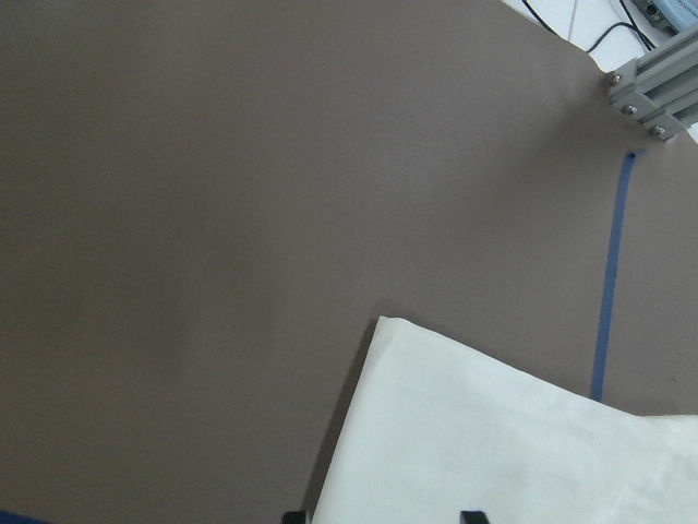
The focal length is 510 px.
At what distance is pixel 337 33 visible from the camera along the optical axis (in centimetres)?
31.0

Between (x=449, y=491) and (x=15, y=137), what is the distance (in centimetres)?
27.3

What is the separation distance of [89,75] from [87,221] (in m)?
0.073

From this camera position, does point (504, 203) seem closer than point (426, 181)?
No

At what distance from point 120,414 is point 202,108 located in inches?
6.05

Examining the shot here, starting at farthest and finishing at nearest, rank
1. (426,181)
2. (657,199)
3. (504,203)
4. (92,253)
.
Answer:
1. (657,199)
2. (504,203)
3. (426,181)
4. (92,253)

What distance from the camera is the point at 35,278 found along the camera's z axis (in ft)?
0.705

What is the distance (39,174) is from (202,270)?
0.268ft

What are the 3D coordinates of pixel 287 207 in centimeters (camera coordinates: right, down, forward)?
(-3.3, -3.0, 27.1)

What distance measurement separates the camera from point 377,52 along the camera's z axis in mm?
319

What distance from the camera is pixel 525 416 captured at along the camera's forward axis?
304mm

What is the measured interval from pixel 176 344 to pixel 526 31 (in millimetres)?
336

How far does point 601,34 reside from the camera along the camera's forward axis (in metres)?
0.602

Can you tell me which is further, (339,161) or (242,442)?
(339,161)

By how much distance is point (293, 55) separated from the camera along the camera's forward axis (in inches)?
11.55

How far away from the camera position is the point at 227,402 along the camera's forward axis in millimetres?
235

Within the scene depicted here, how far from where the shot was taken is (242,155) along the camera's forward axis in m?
0.267

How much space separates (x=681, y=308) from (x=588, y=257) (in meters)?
0.099

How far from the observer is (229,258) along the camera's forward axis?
252 millimetres

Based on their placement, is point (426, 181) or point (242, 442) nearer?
point (242, 442)

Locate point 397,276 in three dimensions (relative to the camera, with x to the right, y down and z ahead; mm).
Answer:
(27, 7, 289)

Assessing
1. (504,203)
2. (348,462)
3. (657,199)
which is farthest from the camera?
(657,199)

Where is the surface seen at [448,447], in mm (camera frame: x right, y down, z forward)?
(54, 100, 277)
